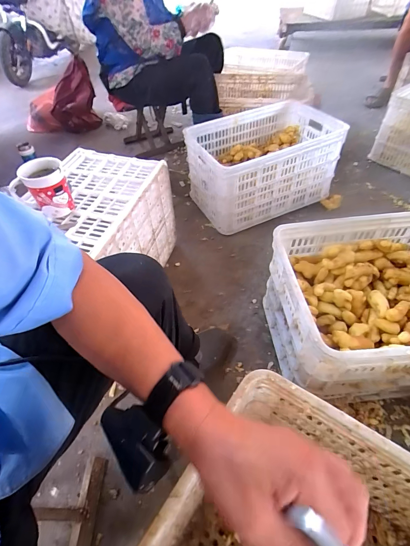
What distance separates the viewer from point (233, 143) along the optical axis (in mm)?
1248

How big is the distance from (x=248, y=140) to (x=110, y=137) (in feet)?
3.220

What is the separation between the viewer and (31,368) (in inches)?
13.16

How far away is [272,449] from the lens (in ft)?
0.705

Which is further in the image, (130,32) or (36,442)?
(130,32)

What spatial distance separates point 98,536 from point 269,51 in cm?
238.7

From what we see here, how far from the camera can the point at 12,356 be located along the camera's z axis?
1.099 ft

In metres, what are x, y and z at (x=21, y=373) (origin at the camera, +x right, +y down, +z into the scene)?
(-0.209, 0.114, 0.327)

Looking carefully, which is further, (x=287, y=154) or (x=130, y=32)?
(x=130, y=32)

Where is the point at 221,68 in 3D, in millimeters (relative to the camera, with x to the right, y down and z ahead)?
(88, -1087, 1529)

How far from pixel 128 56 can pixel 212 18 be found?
0.357m

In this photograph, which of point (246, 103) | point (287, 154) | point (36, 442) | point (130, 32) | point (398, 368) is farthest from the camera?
point (246, 103)

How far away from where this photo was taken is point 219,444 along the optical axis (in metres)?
0.219

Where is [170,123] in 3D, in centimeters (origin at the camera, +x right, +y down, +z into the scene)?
(-21.7, -92.3, 177.6)

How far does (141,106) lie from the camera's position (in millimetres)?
1313

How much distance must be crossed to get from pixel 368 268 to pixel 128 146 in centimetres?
150.4

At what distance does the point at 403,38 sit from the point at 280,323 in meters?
1.987

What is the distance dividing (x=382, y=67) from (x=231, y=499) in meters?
2.696

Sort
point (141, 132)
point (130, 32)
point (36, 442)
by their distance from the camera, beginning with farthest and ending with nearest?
1. point (141, 132)
2. point (130, 32)
3. point (36, 442)

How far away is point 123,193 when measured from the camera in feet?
2.512

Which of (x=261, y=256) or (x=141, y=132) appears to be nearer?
(x=261, y=256)

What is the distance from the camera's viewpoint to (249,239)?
43.56 inches

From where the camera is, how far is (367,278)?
2.376 ft
